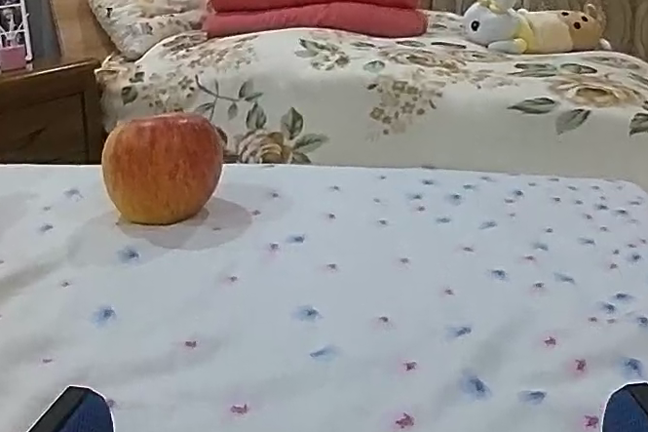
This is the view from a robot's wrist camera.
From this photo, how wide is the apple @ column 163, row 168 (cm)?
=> 8.9 centimetres.
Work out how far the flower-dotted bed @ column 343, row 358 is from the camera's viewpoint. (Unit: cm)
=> 28.2 centimetres.
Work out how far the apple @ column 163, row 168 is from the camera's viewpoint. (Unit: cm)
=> 40.2 centimetres.
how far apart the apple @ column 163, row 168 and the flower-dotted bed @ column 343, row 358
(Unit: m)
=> 0.201 metres.
